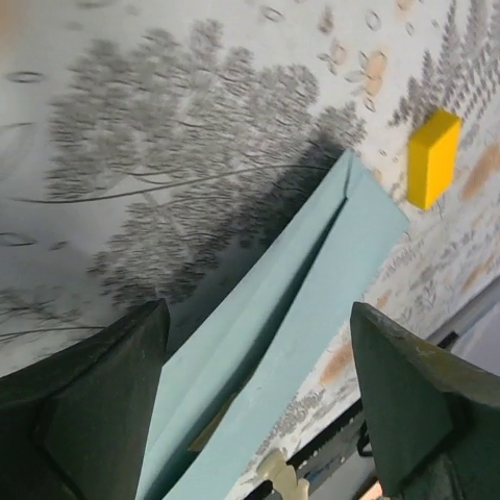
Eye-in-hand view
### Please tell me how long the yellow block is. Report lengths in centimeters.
5.3

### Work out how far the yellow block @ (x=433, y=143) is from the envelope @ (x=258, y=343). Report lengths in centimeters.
12.6

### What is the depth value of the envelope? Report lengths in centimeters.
21.9

